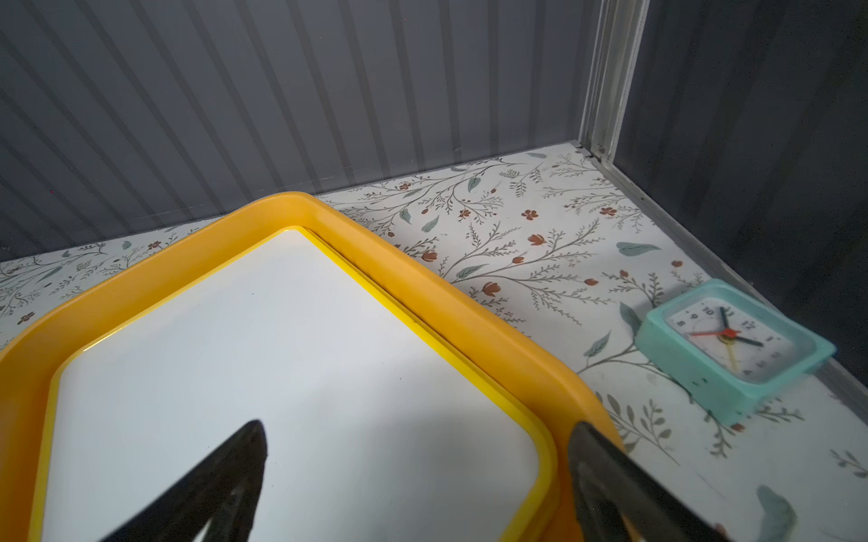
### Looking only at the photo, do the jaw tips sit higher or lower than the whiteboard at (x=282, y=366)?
Lower.

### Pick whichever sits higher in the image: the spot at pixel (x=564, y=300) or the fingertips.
The spot at pixel (x=564, y=300).

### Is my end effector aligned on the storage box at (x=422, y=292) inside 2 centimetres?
Yes.

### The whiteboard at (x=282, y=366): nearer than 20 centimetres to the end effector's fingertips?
Yes.

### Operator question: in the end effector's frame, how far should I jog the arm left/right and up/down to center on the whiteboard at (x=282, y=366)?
Left: 8.2 centimetres, down: 4.2 centimetres.

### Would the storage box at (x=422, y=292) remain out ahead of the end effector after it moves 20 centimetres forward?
No.

